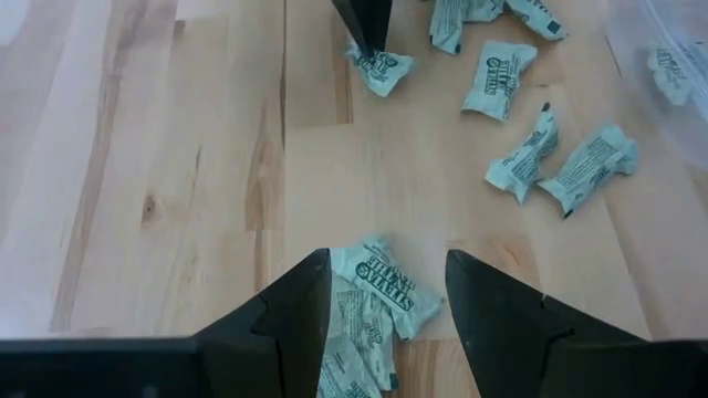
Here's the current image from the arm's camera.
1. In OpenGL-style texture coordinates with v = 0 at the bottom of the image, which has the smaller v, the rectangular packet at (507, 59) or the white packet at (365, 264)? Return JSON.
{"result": "the white packet"}
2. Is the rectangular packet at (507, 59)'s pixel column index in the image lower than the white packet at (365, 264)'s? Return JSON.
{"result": "no"}
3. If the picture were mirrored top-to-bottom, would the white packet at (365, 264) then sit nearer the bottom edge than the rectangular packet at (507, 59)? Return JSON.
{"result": "no"}
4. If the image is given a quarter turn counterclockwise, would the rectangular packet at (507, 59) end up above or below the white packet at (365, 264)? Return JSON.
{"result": "above"}
